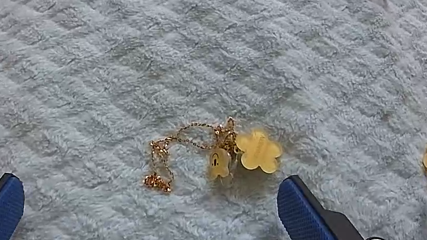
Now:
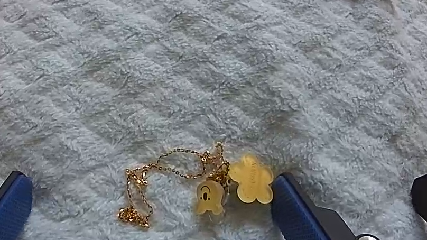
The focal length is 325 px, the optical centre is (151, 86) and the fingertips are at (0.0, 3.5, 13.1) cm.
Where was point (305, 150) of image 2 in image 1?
[310, 121]
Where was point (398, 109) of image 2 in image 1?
[388, 92]
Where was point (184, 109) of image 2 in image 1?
[200, 88]
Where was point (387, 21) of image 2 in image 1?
[380, 14]
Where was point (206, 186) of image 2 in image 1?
[216, 153]
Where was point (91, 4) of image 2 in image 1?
out of view
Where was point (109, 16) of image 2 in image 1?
[132, 8]
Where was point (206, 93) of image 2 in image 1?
[219, 75]
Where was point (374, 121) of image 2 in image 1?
[367, 102]
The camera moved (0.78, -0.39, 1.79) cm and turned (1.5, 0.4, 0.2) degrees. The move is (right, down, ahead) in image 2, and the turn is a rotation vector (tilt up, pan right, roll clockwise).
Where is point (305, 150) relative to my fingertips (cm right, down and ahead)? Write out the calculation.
Same point in image 1: (310, 121)
Lens distortion: too large to triangulate
Depth ≈ 11.2 cm
Right of the camera ≈ 5.9 cm
Down from the camera ≈ 2.4 cm
Offset = (right, down, depth) - fingertips = (5.9, 2.4, 11.2) - (0.0, 3.5, 13.1) = (5.9, -1.1, -1.9) cm
Would closing now pinch that exact spot? no
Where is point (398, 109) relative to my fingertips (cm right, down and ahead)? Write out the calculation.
Same point in image 1: (388, 92)
Lens distortion: too large to triangulate
Depth ≈ 11.7 cm
Right of the camera ≈ 11.3 cm
Down from the camera ≈ 1.0 cm
Offset = (right, down, depth) - fingertips = (11.3, 1.0, 11.7) - (0.0, 3.5, 13.1) = (11.3, -2.5, -1.4) cm
Would closing now pinch that exact spot? no
